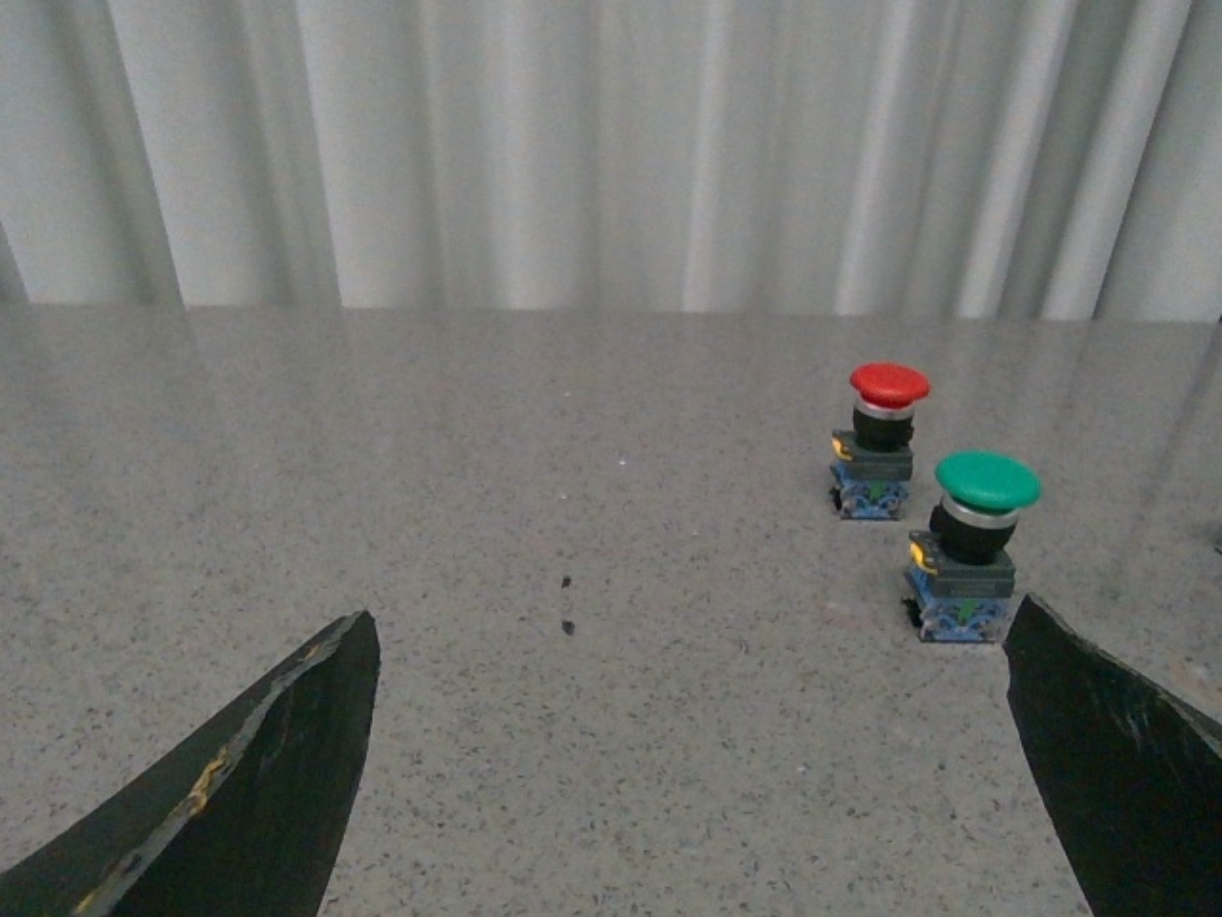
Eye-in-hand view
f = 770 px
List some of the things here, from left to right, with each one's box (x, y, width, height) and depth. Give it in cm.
red push button: [850, 363, 80, 48]; 37.2 cm
green push button: [936, 451, 105, 63]; 29.5 cm

